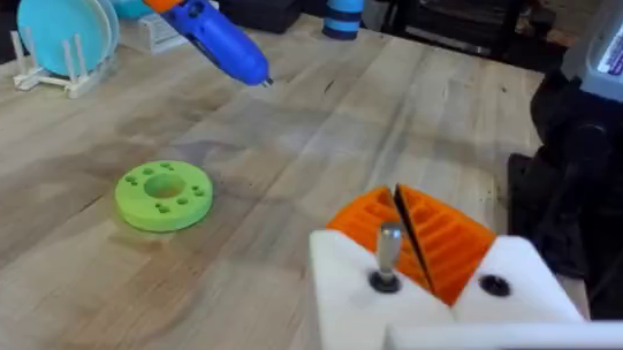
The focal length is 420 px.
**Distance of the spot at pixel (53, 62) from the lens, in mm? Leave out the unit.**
555

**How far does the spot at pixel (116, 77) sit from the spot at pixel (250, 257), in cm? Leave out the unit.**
39.2

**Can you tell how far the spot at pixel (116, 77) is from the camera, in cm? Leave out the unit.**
60.1

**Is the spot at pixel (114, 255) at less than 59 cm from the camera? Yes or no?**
yes

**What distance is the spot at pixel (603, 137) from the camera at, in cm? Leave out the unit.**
39.2

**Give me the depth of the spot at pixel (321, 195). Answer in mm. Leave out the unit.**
450

